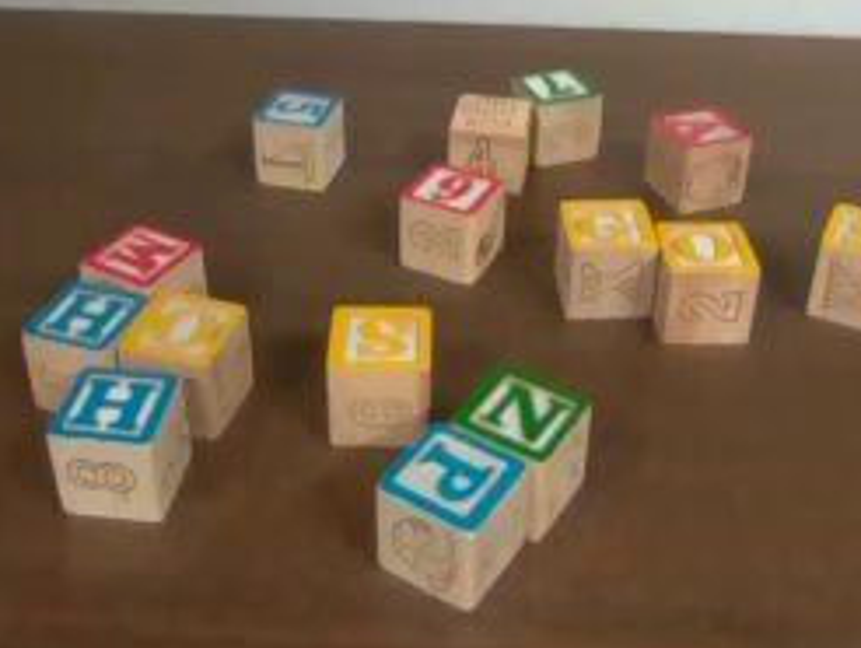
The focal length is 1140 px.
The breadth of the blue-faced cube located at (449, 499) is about 4.1 cm.
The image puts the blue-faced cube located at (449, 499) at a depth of 28.7 cm.
